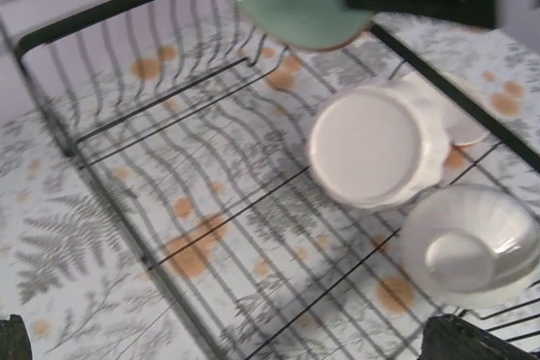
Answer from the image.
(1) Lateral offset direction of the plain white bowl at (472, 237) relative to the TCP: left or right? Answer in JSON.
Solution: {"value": "right"}
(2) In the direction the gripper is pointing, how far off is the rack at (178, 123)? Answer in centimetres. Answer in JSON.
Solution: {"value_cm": 43.0}
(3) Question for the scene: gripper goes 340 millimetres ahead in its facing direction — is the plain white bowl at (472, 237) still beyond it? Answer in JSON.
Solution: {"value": false}
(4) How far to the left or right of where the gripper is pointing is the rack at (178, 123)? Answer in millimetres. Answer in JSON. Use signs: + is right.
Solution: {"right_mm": -53}
